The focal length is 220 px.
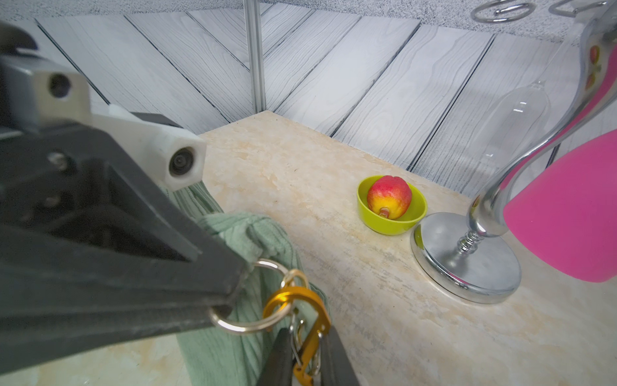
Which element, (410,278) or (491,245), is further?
(491,245)

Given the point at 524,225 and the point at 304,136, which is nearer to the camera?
the point at 524,225

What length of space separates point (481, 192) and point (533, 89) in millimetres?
151

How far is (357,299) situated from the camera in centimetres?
27.8

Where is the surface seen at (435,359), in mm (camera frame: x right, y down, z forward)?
(140, 170, 237)

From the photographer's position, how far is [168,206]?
7.3cm

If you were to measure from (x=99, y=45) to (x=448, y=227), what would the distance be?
0.66m

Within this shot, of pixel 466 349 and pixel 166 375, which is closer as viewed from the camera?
pixel 166 375

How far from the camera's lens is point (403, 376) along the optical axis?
223 mm

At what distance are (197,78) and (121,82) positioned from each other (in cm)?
15.1

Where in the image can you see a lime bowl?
[392,221]

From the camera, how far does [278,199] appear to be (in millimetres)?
397

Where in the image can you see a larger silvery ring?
(245, 327)

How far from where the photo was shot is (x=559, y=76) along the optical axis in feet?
1.11

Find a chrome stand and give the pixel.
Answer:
(467, 257)

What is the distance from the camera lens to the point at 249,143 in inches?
21.07

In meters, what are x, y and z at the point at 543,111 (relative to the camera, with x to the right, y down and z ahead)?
(0.308, -0.099, 0.300)

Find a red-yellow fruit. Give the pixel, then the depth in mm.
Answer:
(389, 196), 335 mm

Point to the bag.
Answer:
(228,356)

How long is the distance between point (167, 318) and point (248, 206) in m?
0.32

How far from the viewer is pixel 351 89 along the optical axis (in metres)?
0.52

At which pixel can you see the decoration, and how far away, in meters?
[313,336], 0.083 meters

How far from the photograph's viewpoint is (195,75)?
1.752 ft
